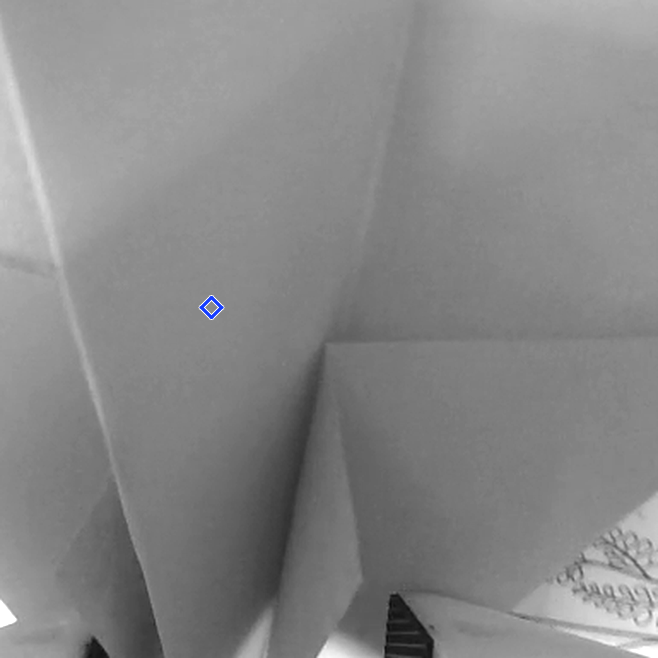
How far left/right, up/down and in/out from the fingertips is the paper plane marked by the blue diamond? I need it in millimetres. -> 5 mm to the left; 48 mm up; 3 mm back
